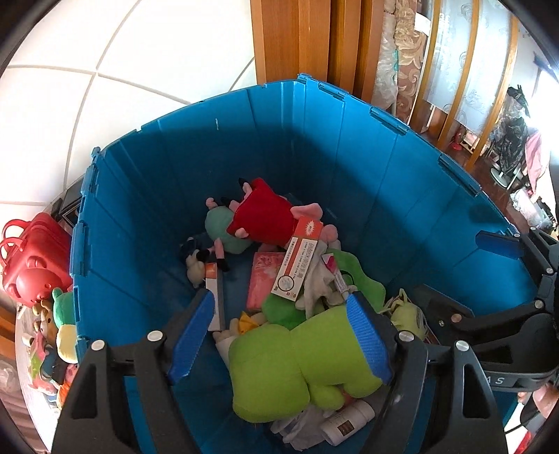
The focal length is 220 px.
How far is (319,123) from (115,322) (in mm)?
405

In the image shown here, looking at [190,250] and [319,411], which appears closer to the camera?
[319,411]

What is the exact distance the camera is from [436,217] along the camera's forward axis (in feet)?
0.724

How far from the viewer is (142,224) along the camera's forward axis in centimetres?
30.2

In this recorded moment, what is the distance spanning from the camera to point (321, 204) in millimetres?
454

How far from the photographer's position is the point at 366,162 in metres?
0.295

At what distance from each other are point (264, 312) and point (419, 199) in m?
0.284

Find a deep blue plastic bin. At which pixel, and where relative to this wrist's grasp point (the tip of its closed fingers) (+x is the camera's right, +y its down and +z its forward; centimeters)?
[314,147], offset (7.1, -20.5, 25.3)

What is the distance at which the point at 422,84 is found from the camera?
0.754 metres

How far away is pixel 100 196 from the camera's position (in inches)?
7.60

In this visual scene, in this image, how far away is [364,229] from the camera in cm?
36.2

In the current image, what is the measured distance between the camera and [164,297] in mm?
257

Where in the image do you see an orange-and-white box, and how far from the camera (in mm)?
(297, 262), 334 mm

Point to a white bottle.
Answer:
(346, 423)

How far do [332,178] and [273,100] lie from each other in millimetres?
189

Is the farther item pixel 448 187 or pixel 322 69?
pixel 322 69

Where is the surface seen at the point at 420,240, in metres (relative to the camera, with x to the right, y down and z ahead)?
(0.202, 0.006, 0.258)

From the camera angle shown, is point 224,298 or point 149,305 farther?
point 224,298

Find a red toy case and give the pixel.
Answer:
(31,262)

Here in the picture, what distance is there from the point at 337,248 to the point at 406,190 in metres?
0.199

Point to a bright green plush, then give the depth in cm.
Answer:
(300, 363), 20.2 cm

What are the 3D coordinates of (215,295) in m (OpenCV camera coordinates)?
(-0.115, 0.108, 0.372)
